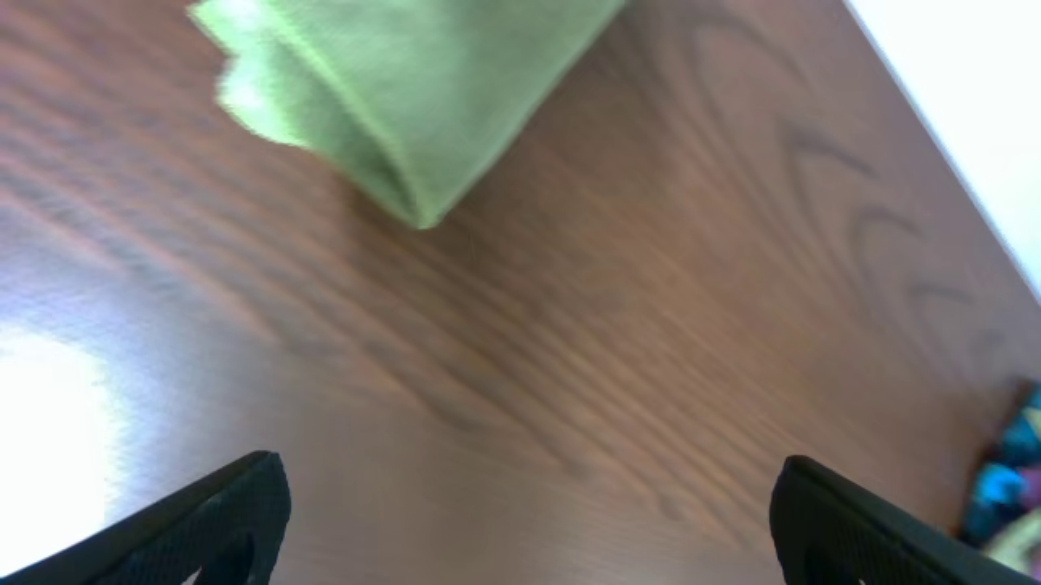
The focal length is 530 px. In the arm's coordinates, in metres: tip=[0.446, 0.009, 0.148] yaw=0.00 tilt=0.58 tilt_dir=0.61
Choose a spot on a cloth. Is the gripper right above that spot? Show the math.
Cloth: pixel (396, 83)
Spot straight below the gripper: (353, 324)
Offset right in the picture: about 0.009 m
Offset up in the picture: about 0.093 m
Picture right, in the arm's axes = (cos(yaw), sin(yaw)) = (cos(0.00), sin(0.00)) = (1.000, 0.000)
Picture up, in the arm's axes = (-sin(yaw), cos(yaw)) = (0.000, 1.000)
Move = offset right * picture right + offset up * picture up = 0.009 * (1.000, 0.000) + 0.093 * (0.000, 1.000) = (0.009, 0.093) m
Goal = tip + move = (0.446, 0.009) + (0.009, 0.093) = (0.455, 0.102) m
Distance to move = sqrt(0.009^2 + 0.093^2) = 0.093 m
Lined up (within 0.02 m)? 0.093 >= 0.02, so no
